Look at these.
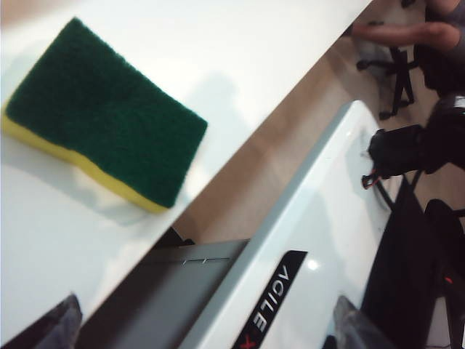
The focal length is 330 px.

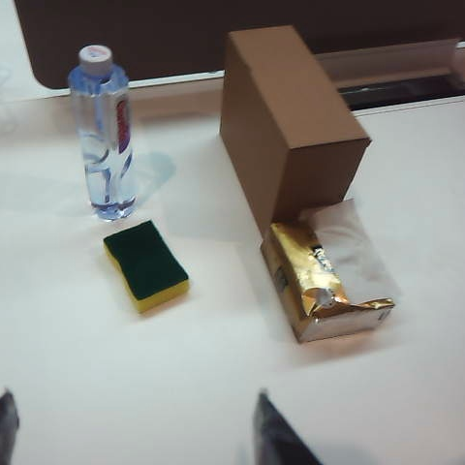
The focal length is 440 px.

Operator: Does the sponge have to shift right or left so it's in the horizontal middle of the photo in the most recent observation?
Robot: right
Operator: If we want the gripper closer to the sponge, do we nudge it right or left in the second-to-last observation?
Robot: left
